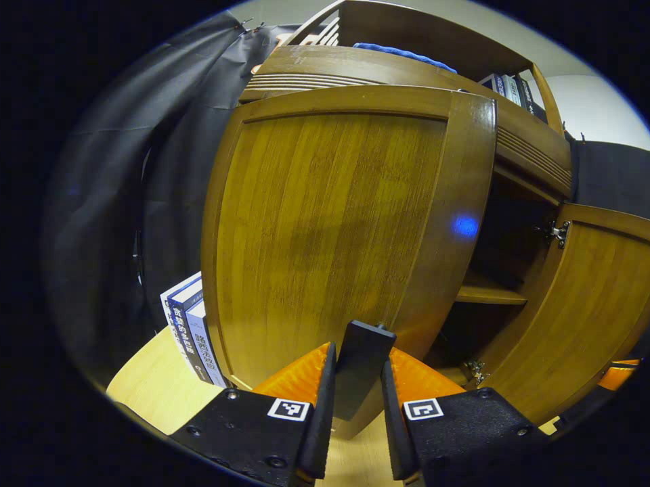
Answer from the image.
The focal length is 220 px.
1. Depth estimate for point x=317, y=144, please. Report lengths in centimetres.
Around 15.0 cm.
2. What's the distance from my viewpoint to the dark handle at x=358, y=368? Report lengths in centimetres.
Around 10.4 cm.
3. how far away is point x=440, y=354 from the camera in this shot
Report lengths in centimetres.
Around 45.1 cm.
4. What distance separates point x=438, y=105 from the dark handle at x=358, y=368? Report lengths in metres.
Around 0.194 m.
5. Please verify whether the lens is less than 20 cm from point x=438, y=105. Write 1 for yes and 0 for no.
1
